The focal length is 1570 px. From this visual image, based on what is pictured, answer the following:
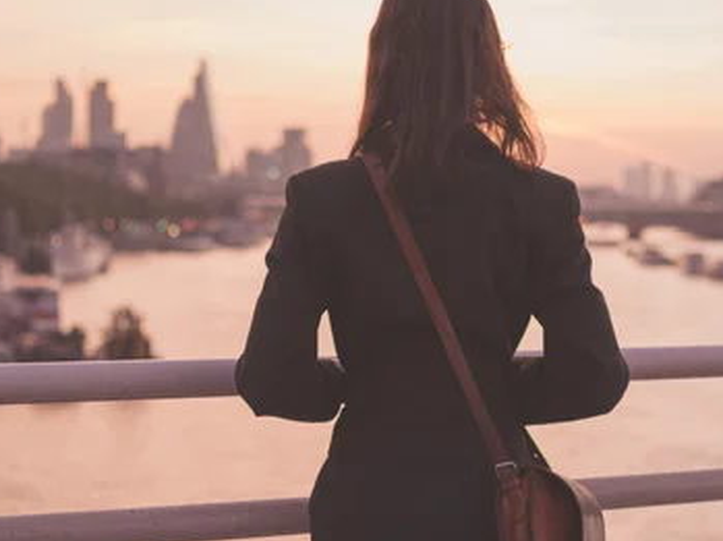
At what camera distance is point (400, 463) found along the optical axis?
2.74 metres

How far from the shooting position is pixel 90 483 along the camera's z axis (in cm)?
4591

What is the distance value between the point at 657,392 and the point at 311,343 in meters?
61.3

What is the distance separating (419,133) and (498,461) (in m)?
0.59

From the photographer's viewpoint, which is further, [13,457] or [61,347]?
[61,347]

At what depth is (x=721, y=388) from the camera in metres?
65.5

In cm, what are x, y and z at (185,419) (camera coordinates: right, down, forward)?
(-654, 554, 5908)

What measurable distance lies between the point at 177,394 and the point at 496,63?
1186 mm

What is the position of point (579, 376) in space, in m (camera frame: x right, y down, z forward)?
(0.39, 0.19, 2.82)

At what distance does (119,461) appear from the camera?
1950 inches

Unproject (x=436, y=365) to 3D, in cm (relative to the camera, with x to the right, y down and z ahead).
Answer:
(13, 17, 276)

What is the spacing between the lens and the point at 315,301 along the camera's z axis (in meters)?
2.78

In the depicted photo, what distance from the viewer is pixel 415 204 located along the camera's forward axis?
9.09ft

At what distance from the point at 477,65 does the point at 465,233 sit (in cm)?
31

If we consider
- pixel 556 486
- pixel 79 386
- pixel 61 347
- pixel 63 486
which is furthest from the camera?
pixel 61 347

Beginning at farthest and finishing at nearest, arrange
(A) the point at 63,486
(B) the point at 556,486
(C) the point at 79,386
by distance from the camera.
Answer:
(A) the point at 63,486, (C) the point at 79,386, (B) the point at 556,486

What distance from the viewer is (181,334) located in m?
76.2

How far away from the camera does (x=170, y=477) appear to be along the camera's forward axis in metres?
45.5

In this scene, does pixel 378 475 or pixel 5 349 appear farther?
pixel 5 349

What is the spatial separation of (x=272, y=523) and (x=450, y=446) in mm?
1099

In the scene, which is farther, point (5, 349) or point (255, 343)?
point (5, 349)

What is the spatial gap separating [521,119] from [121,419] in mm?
58357

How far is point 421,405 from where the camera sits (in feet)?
9.00
